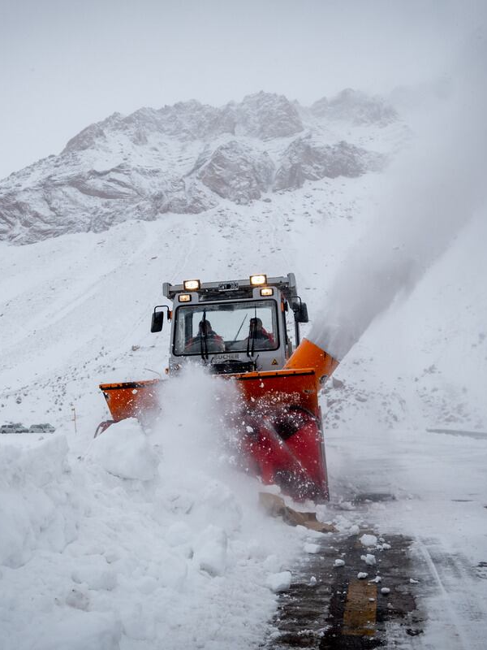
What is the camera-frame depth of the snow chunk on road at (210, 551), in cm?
383.8
